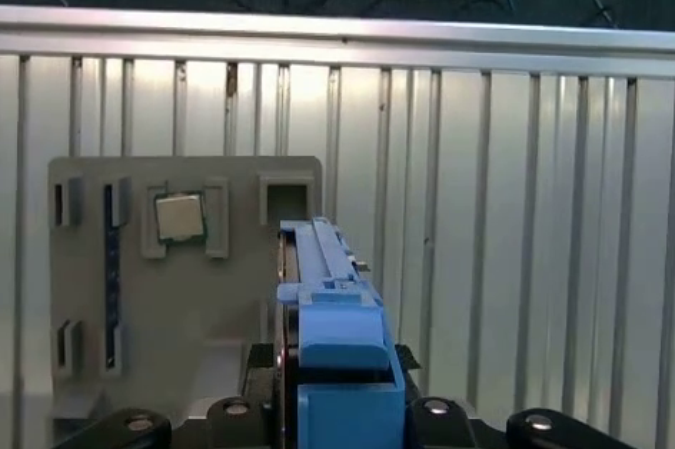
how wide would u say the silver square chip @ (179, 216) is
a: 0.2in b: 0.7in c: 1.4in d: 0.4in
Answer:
c
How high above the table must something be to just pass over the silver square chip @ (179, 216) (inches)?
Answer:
0.8in
